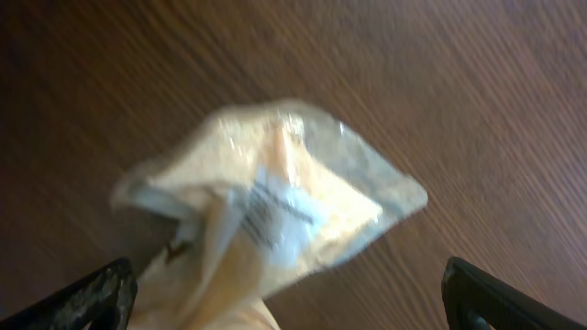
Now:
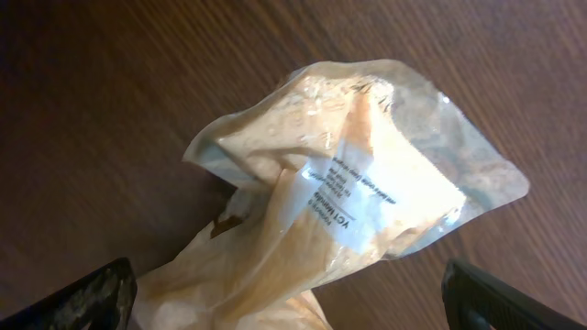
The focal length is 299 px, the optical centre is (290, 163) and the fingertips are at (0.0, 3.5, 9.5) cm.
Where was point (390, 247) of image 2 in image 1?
[318, 259]
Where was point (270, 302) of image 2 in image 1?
[213, 319]
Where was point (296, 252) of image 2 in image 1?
[236, 272]
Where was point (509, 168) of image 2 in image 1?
[409, 182]
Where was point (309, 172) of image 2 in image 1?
[234, 202]
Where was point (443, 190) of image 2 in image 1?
[358, 204]
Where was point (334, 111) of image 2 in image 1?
[249, 148]
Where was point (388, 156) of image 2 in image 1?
[304, 181]
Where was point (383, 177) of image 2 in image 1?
[301, 200]
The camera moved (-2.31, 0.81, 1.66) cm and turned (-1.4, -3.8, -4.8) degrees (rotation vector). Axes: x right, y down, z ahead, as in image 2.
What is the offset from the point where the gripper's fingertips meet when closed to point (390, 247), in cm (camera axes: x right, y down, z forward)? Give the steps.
Match in image 1: (318, 259)
Lens distortion: small
With the camera's turn undone = (318, 259) rotated by (1.4, 3.8, 4.8) degrees = (330, 255)
Parallax in x = 330 − 390 = -60 px
Pixels from centre = 330 − 290 = 40 px
Depth = (focal length × move right − pixels from centre × move ahead) ÷ parallax = (299 × (-2.31) − 40 × 1.66) ÷ (-60) = (-690.69 − 66.4) ÷ (-60) = -757.09 ÷ (-60) = 12.6 cm
Right of the camera = (x − centre x) × depth ÷ focal length = (390 − 290) × 12.6 ÷ 299 = 4.2 cm
Down from the camera = (y − centre y) × depth ÷ focal length = (247 − 163) × 12.6 ÷ 299 = 3.5 cm
From the fingertips = (right, down, depth) − fingertips = (4.2, 3.5, 12.6) − (0.0, 3.5, 9.5) = (4.2, 0.0, 3.1) cm
Would the fingertips close on that exact spot? no
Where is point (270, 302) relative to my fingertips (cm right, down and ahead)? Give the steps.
Match in image 1: (213, 319)
Lens distortion: small
With the camera's turn undone = (213, 319) rotated by (1.4, 3.8, 4.8) degrees = (223, 302)
Parallax in x = 223 − 270 = -47 px
Pixels from centre = 223 − 290 = -67 px
Depth = (focal length × move right − pixels from centre × move ahead) ÷ parallax = (299 × (-2.31) − (-67) × 1.66) ÷ (-47) = (-690.69 − (-111.22)) ÷ (-47) = -579.47 ÷ (-47) = 12.3 cm
Right of the camera = (x − centre x) × depth ÷ focal length = (270 − 290) × 12.3 ÷ 299 = -0.8 cm
Down from the camera = (y − centre y) × depth ÷ focal length = (302 − 163) × 12.3 ÷ 299 = 5.7 cm
From the fingertips = (right, down, depth) − fingertips = (-0.8, 5.7, 12.3) − (0.0, 3.5, 9.5) = (-0.8, 2.2, 2.8) cm
Would the fingertips close on that exact spot? no
